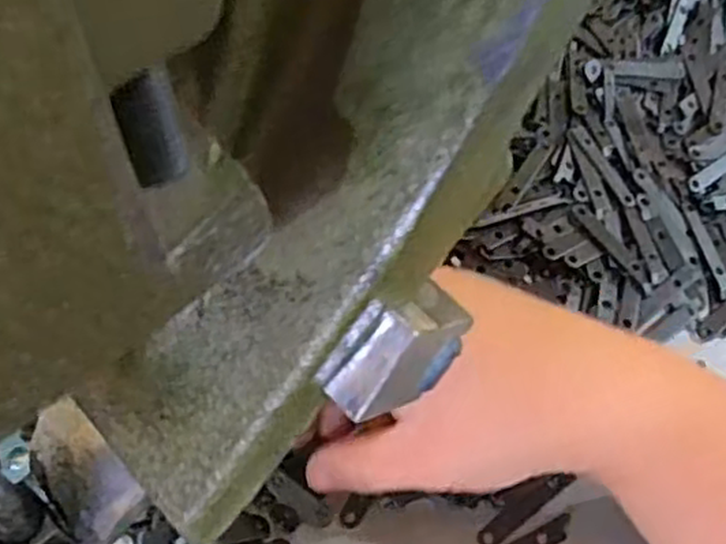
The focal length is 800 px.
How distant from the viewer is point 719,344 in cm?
36.0

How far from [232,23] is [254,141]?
1.9cm

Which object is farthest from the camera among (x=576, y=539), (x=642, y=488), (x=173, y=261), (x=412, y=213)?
(x=576, y=539)

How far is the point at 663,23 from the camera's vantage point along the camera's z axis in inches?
17.92

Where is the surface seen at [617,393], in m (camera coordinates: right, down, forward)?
(0.083, 0.040, 0.260)

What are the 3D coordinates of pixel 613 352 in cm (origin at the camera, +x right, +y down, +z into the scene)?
(8.4, 2.7, 26.5)

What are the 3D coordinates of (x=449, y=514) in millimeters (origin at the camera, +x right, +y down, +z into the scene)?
(35, 97, 317)

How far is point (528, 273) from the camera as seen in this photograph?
1.211 feet

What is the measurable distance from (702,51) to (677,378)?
251 millimetres

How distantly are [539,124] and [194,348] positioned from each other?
316 millimetres

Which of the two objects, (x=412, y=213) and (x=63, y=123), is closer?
(x=63, y=123)

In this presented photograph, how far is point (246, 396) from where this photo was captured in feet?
0.439

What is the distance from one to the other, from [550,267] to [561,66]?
12.9cm

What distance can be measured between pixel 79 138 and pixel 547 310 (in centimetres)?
22.7

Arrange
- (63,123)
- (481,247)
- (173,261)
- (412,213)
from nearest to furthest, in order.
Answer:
(63,123), (173,261), (412,213), (481,247)

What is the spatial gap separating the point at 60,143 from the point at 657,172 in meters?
0.381

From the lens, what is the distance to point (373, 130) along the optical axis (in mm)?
112

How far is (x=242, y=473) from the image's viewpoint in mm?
142

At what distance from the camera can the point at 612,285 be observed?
36.6 cm

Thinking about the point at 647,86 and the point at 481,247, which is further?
the point at 647,86

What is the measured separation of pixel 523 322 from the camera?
0.264 metres

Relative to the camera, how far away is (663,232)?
1.258 feet
